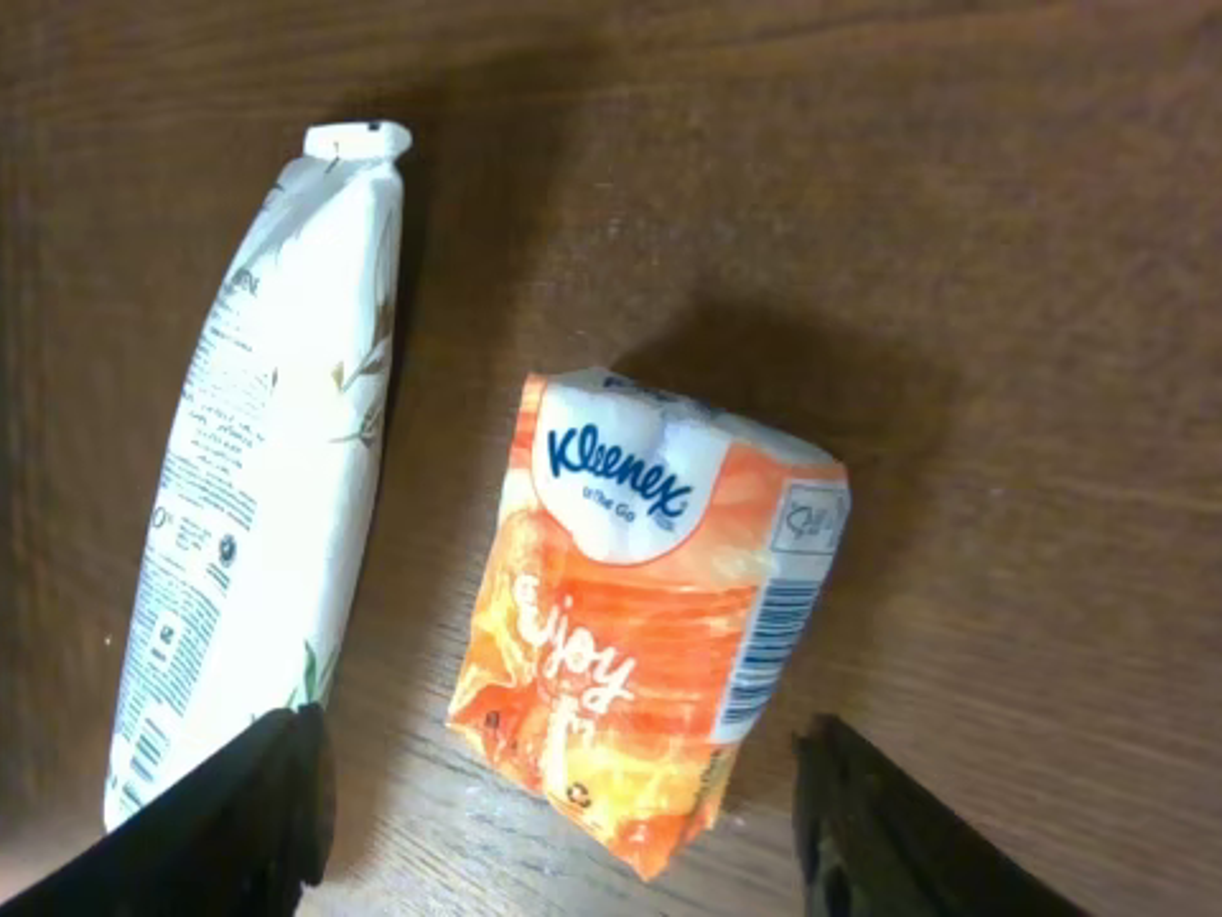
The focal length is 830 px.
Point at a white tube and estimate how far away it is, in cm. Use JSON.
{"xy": [260, 513], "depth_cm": 18.8}
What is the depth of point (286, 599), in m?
0.186
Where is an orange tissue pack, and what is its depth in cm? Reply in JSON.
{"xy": [675, 508], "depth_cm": 12.7}
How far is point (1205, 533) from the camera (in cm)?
10.8
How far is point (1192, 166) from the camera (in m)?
0.107
